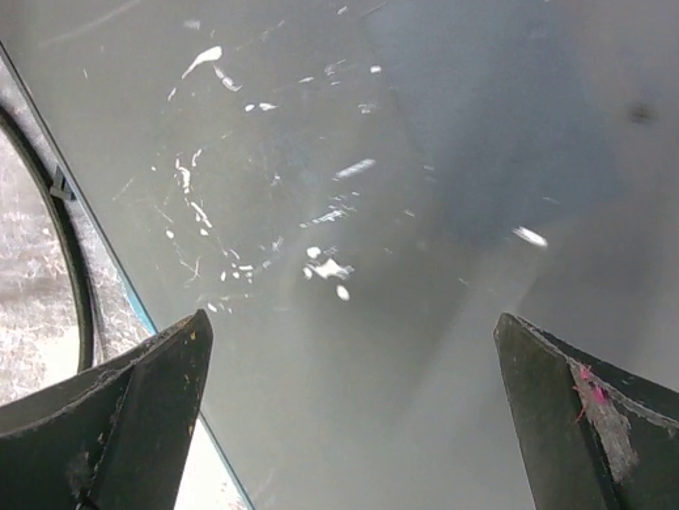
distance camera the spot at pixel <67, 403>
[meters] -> approx. 0.086 m
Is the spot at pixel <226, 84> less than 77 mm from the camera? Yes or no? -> no
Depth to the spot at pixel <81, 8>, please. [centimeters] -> approx. 18.0 cm
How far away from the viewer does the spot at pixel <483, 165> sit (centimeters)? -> approx. 16.0 cm
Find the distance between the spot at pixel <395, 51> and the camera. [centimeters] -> approx. 15.7 cm
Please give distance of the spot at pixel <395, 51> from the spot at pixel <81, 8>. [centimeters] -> approx. 11.2 cm
